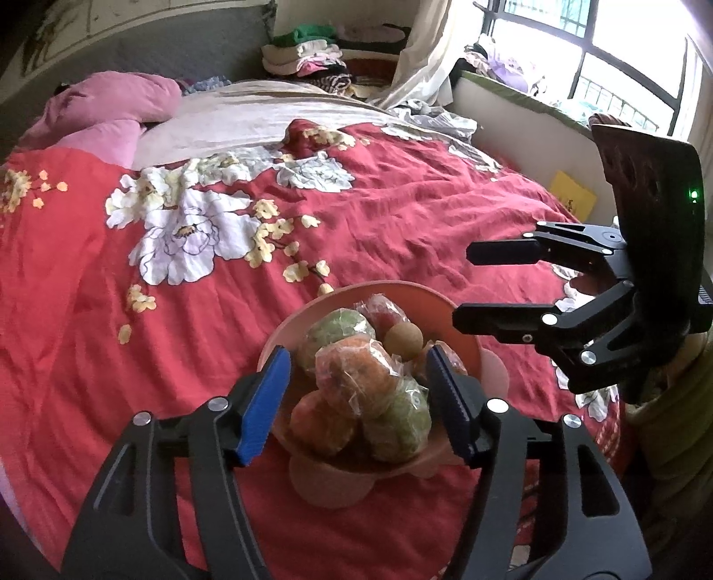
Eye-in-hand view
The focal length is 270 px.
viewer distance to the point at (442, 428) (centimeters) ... 14.9
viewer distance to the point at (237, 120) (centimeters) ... 58.7
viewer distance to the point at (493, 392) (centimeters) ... 15.7
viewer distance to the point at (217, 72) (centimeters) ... 116.6
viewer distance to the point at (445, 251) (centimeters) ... 26.1
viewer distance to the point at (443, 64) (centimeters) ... 118.6
